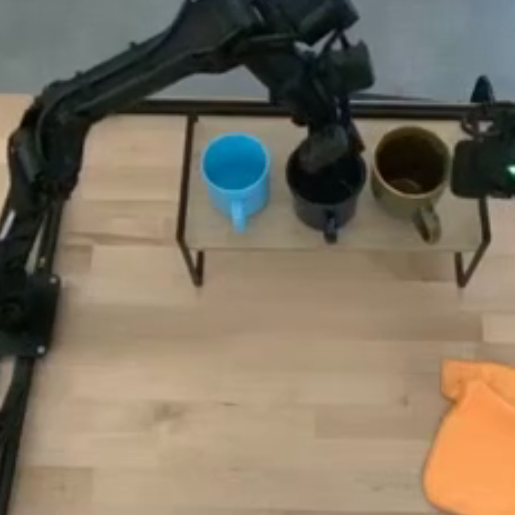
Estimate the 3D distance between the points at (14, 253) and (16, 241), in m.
0.025
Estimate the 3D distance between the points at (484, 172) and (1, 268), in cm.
59.3
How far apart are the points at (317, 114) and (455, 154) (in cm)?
16.1
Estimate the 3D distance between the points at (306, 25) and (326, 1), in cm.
3.2
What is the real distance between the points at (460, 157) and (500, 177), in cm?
6.1
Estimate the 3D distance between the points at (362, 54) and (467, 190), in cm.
18.9
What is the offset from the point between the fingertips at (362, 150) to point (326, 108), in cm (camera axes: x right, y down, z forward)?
-4.6, -4.0, -8.0
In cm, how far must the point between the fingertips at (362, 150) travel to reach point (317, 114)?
10.1
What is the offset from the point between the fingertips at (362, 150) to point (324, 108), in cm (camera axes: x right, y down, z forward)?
-4.8, -4.0, -8.1
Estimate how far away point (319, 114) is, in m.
0.808
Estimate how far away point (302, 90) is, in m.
0.783
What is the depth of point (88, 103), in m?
0.692
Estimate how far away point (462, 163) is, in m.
0.774
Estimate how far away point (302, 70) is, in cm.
77.5
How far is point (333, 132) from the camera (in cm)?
76.8
